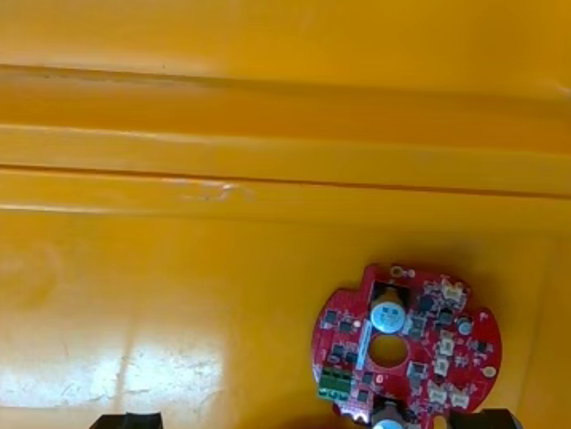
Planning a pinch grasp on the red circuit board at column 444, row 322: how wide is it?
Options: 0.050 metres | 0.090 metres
0.090 metres
